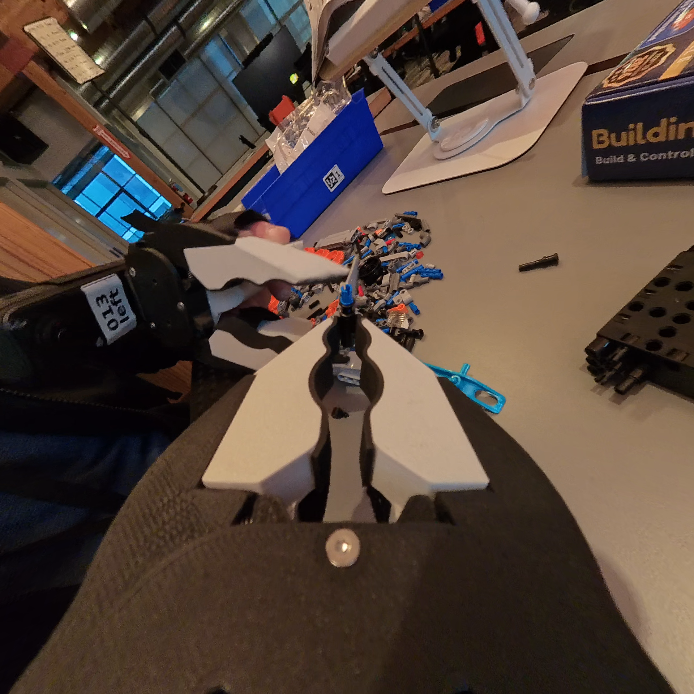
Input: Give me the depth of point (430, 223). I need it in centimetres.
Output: 33.1 centimetres
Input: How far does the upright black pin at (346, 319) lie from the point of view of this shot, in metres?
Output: 0.134 metres
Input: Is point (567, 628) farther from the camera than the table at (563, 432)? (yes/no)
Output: no
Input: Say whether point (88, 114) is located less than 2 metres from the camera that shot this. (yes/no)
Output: no
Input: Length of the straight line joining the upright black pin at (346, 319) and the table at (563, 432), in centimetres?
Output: 12.3 centimetres
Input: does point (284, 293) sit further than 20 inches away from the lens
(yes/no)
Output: no
